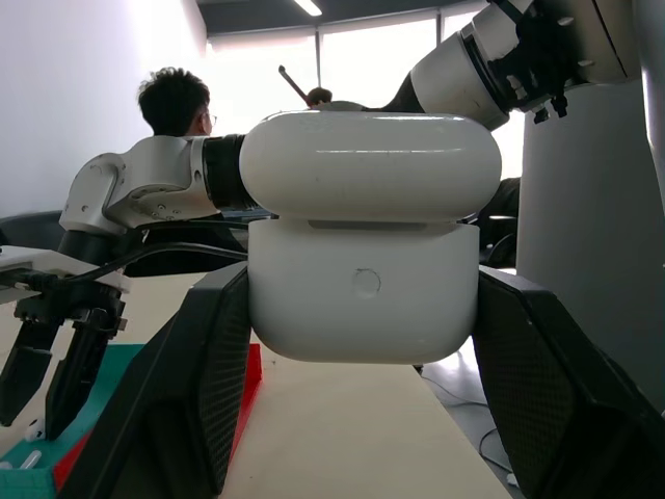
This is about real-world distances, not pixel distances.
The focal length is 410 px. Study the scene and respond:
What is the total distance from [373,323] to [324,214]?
0.079ft

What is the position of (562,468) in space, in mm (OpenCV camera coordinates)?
(35, 33, 62)

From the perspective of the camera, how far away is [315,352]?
0.087m

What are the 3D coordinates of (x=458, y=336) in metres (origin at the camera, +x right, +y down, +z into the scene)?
(0.026, 0.017, 0.084)

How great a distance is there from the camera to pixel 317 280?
0.084 m

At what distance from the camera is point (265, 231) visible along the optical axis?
87 millimetres

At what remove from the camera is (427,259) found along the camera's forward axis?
0.083 meters

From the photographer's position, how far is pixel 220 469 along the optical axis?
0.070 m

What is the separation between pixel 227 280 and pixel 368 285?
0.029 m

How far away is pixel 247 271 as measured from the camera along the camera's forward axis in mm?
91

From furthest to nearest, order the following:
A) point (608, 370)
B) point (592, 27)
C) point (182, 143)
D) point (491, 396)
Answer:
point (182, 143), point (592, 27), point (491, 396), point (608, 370)

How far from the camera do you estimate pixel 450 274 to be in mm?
83

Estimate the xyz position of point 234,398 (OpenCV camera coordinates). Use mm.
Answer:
(-19, 28, 77)

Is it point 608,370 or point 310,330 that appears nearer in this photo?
point 608,370

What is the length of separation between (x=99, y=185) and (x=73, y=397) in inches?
5.94

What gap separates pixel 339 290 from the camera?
84 mm

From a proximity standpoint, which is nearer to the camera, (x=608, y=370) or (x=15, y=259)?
(x=608, y=370)

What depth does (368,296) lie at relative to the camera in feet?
0.274

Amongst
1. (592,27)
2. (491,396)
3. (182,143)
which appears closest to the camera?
(491,396)

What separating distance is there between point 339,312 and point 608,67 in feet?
0.788

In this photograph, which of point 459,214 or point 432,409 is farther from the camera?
point 432,409

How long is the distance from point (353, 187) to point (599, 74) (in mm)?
238

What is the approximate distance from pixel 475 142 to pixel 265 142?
0.039m
